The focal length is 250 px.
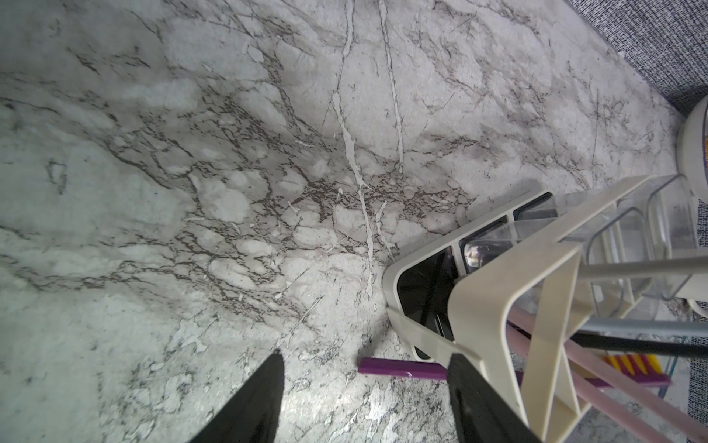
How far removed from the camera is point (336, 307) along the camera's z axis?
0.191m

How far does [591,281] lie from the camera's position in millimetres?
124

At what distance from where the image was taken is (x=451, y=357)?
90 millimetres

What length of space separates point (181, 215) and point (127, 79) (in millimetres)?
78

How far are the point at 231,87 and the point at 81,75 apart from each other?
73mm

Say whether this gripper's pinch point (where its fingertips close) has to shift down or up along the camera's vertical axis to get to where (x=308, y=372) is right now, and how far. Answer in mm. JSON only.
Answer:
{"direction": "down", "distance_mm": 50}

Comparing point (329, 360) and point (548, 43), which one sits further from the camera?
point (548, 43)

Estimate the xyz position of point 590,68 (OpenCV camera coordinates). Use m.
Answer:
(0.313, -0.202, 0.339)

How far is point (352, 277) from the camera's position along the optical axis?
19.7 cm

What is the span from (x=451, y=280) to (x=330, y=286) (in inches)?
4.05

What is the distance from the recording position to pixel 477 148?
25.2 centimetres

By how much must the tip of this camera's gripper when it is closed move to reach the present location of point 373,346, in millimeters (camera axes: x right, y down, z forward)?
(10, 42, 107)

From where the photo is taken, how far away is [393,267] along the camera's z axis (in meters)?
0.204

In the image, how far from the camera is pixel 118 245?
0.140m

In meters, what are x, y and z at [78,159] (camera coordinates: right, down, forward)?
(-0.154, -0.034, 0.134)

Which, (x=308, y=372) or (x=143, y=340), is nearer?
(x=143, y=340)

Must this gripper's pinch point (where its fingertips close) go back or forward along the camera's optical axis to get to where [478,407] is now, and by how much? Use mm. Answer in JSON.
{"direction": "back", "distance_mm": 26}

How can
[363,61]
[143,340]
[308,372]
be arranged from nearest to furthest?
[143,340] → [308,372] → [363,61]

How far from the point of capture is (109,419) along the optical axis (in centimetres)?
13.7

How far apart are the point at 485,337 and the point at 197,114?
20.1 centimetres

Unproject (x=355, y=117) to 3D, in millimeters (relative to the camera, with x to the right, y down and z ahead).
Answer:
(-5, -82, 201)

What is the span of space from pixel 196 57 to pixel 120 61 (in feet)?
0.128

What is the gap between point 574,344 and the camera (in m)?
0.122

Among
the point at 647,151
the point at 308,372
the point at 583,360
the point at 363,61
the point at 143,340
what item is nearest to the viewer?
the point at 583,360

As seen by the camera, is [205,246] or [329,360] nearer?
[205,246]

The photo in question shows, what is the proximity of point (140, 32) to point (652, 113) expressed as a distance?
2.192 ft

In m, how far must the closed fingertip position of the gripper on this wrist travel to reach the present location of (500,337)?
0.059
